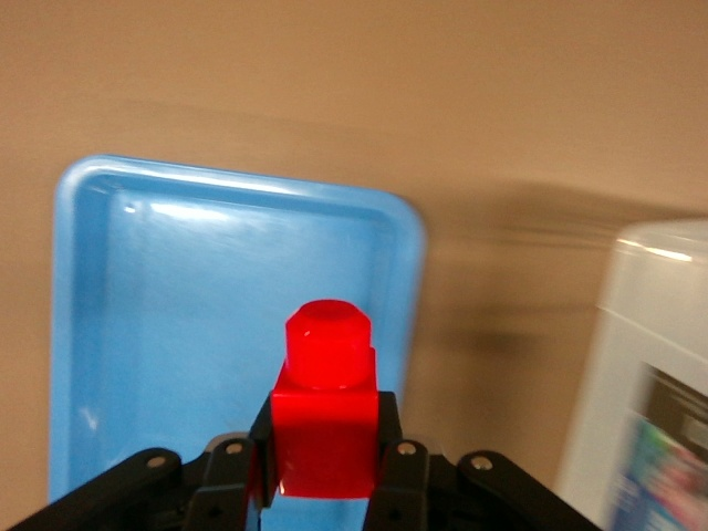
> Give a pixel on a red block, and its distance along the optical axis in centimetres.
325,422, 12.0cm
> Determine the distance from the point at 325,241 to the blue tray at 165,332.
Approx. 14.8cm
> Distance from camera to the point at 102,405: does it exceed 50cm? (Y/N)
N
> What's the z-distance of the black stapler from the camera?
No black stapler in view
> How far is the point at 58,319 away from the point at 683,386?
Approx. 41.8cm
